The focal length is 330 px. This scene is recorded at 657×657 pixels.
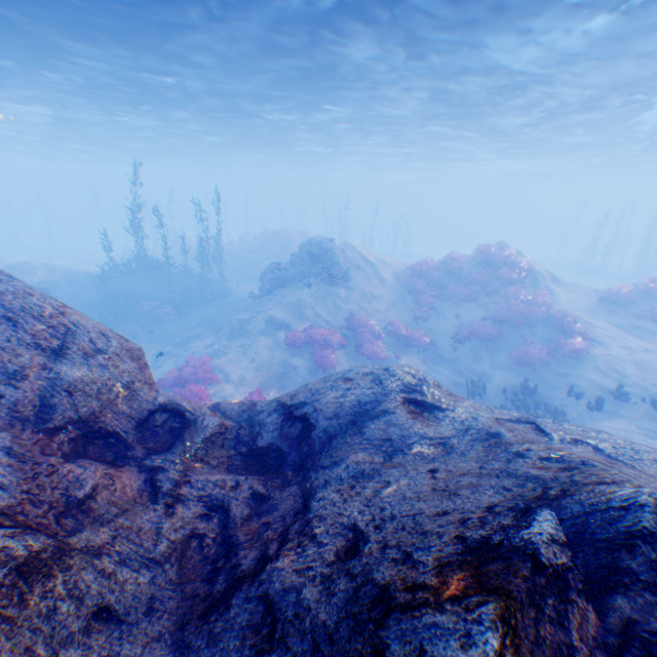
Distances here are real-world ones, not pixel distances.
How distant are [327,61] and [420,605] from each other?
1917 centimetres

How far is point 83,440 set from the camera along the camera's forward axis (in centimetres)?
409

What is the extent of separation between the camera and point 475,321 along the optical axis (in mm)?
16156

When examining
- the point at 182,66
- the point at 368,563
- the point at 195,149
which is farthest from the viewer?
the point at 195,149

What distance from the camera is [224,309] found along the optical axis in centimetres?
2105

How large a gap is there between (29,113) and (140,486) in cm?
3458

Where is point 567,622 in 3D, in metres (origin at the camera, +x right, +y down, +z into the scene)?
(1.49, 1.84, 2.06)

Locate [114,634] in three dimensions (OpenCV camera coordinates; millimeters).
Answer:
(-1719, 2461, 2639)

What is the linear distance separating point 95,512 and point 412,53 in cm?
1856

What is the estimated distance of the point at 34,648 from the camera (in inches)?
89.8

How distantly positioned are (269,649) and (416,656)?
128cm

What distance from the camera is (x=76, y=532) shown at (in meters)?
3.08

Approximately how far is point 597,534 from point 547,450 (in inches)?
64.3

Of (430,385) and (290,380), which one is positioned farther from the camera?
(290,380)

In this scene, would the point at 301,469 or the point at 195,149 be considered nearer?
the point at 301,469

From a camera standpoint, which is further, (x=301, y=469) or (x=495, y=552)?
(x=301, y=469)

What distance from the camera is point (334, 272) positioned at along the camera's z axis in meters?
17.6

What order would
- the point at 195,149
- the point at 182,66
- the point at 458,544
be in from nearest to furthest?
1. the point at 458,544
2. the point at 182,66
3. the point at 195,149

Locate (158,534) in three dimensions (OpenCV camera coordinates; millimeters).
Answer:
(-1815, 2199, 3510)

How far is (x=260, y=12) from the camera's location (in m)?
11.5

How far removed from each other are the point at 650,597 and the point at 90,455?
5549mm

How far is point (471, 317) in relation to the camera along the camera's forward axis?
1684 cm

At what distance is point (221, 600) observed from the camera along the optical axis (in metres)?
2.96
